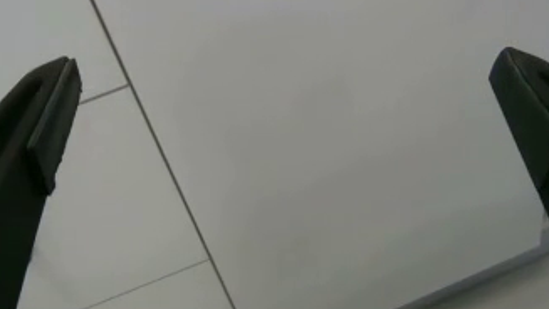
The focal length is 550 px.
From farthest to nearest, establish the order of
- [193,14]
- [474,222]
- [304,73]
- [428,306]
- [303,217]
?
[428,306]
[474,222]
[303,217]
[304,73]
[193,14]

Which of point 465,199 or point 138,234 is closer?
point 138,234

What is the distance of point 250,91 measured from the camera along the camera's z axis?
1.507ft

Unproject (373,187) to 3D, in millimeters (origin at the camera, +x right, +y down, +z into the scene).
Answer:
(99, 32, 569)

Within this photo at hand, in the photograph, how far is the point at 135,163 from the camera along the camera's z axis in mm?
467

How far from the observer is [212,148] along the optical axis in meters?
0.481

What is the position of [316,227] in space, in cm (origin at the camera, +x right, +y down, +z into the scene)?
(4.2, 7.3, 57.7)

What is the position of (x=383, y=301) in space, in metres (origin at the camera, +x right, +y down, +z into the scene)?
(0.129, 0.173, 0.685)

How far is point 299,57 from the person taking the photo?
1.491ft

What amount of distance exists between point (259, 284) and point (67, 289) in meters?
0.193

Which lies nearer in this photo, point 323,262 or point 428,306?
point 323,262

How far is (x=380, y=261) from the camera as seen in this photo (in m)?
0.640

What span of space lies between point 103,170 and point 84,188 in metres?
0.023

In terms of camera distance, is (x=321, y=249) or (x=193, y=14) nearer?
(x=193, y=14)

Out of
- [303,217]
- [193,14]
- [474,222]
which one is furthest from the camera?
[474,222]

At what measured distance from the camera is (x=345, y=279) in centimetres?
63.9

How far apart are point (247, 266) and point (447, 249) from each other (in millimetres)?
243

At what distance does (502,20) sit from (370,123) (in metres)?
0.147

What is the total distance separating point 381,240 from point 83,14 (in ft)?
1.299

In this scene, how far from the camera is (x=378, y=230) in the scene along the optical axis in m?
0.609

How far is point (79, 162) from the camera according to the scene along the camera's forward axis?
450 millimetres

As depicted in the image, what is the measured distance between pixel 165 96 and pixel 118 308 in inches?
9.54

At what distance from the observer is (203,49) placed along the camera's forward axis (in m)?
0.425
